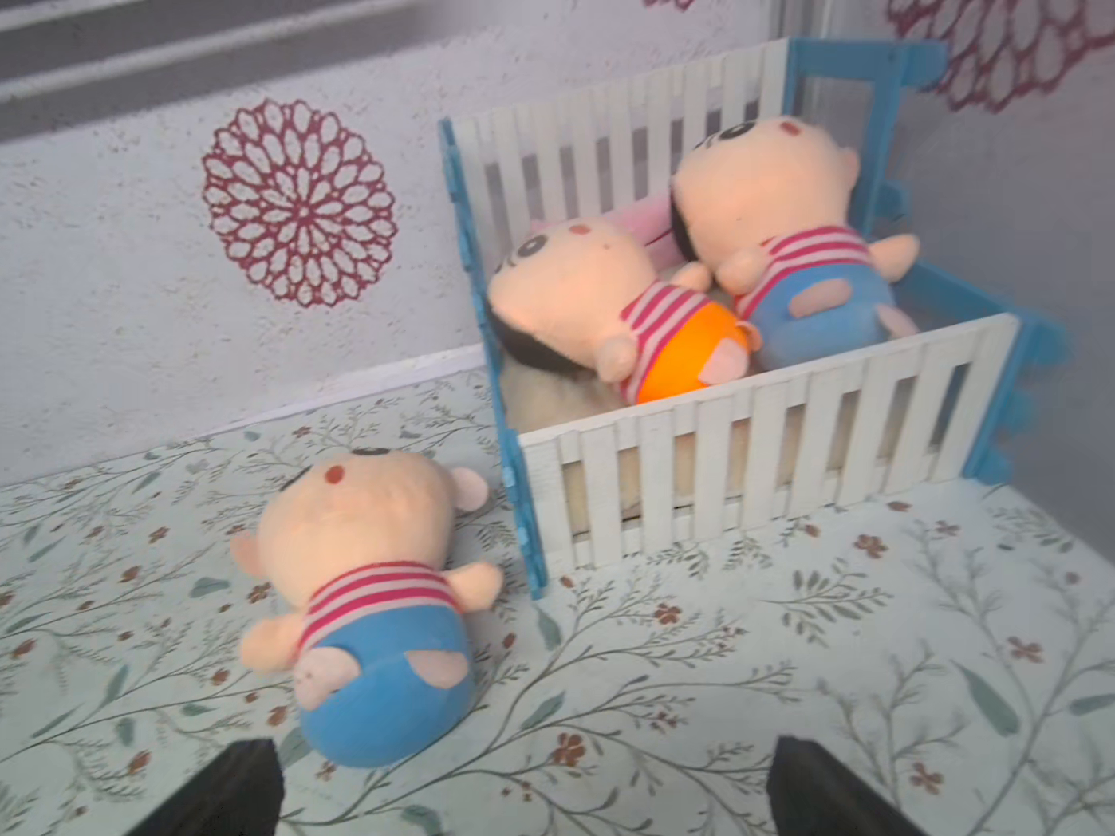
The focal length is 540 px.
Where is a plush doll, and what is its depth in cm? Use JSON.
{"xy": [352, 543], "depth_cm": 27.9}
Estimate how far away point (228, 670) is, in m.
0.335
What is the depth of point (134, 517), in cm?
47.8
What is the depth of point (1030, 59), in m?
0.307
